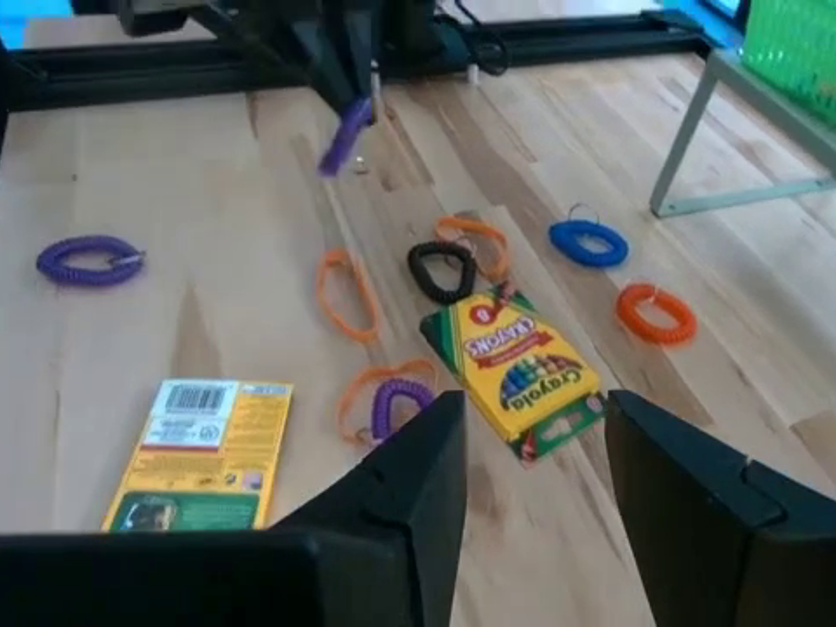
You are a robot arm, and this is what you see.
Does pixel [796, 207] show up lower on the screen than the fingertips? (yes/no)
No.

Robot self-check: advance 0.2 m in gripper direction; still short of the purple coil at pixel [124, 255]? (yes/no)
Yes.

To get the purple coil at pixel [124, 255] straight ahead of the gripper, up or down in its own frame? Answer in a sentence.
To aim directly at the purple coil at pixel [124, 255], the end effector must shift, in its own frame, down.

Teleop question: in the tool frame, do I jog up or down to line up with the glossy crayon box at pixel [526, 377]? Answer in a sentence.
In the gripper's frame, pointing straight at the glossy crayon box at pixel [526, 377] requires the gripper to move down.

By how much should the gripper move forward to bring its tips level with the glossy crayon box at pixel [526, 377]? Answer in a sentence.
The along-axis distance from the fingertips to the glossy crayon box at pixel [526, 377] works out to 0.208 m.

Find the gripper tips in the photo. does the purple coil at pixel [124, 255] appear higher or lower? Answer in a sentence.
The purple coil at pixel [124, 255] is higher in the photo.

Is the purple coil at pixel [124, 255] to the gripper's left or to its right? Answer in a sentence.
For alignment with the purple coil at pixel [124, 255], the direction of travel is left.

